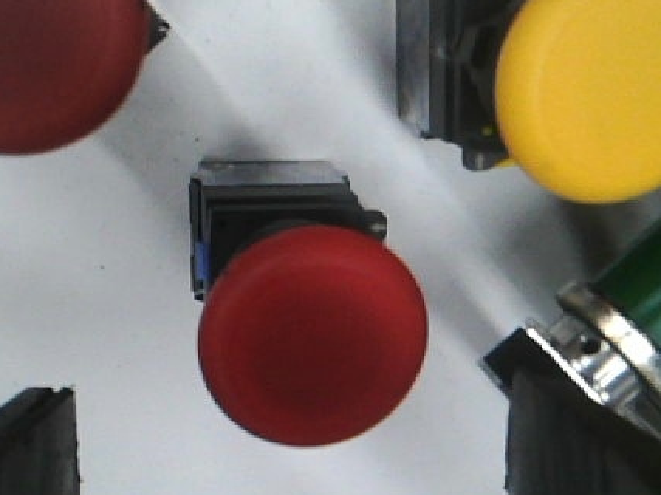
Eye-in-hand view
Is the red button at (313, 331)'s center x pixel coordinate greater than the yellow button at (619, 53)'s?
No
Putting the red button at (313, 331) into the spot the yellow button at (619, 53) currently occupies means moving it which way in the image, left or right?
Right
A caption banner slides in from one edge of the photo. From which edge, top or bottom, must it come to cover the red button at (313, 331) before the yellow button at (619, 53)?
Bottom
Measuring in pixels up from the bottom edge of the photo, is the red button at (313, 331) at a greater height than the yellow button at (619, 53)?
No
